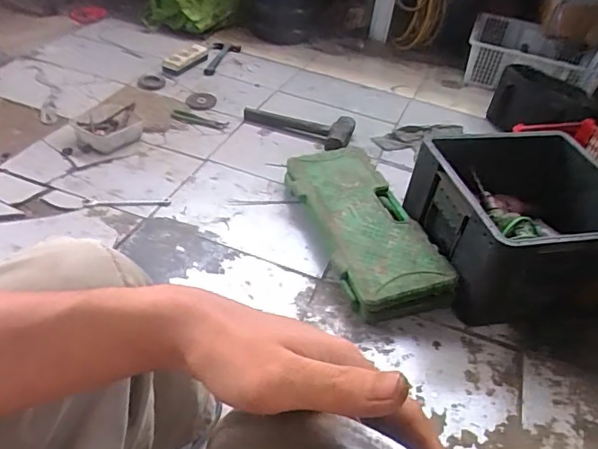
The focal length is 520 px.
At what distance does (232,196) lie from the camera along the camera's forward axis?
1259 millimetres

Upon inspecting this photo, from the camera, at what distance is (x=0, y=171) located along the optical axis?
1.22 metres

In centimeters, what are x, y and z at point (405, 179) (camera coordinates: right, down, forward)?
(28.9, -12.3, 141.9)

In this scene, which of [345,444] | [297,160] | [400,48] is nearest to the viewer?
[345,444]

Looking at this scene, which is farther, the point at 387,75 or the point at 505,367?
the point at 387,75

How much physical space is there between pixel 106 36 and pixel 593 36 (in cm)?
170.9

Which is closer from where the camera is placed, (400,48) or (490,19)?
(490,19)

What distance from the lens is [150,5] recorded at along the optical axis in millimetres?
1997

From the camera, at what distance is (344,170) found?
1244 mm

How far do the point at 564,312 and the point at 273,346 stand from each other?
960 mm

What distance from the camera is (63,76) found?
158.1 cm

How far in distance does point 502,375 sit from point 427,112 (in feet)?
3.10

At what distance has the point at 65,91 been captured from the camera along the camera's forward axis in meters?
1.54

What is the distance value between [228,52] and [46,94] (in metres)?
0.63

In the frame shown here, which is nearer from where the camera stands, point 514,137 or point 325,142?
point 514,137

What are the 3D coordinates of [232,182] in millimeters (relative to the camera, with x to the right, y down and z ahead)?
(-166, -103, 1294)

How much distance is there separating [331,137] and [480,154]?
42.1 cm

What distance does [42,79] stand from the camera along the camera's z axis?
1.58 m

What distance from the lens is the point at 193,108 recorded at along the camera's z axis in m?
1.54

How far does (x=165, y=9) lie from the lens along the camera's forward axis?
195.7 centimetres

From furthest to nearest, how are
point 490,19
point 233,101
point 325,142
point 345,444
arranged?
point 490,19 → point 233,101 → point 325,142 → point 345,444

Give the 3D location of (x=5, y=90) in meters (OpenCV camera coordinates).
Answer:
(-0.862, -0.395, 1.537)

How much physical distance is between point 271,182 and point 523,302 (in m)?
0.64
